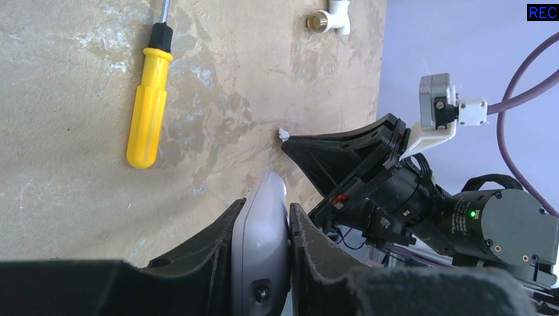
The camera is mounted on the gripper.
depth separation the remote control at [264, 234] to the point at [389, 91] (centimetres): 62.5
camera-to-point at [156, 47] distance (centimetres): 18.6
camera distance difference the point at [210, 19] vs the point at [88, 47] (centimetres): 6.9
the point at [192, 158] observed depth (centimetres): 24.7
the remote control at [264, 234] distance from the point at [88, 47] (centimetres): 15.9
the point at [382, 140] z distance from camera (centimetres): 26.1
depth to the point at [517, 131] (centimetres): 60.1
